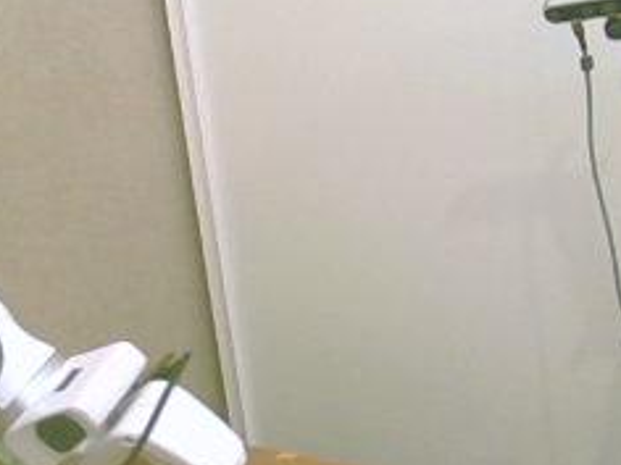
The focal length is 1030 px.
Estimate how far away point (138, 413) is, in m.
0.598
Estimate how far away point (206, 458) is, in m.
0.601
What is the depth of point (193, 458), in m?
0.597
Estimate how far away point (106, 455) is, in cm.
62.4
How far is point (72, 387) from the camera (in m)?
0.610
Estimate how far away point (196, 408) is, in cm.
61.8
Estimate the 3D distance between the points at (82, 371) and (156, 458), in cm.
7.0
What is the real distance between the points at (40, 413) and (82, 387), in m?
0.032
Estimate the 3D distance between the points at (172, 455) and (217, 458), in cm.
2.7
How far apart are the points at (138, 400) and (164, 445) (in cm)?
3.2
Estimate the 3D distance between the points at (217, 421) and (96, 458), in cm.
7.7
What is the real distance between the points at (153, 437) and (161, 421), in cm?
1.2
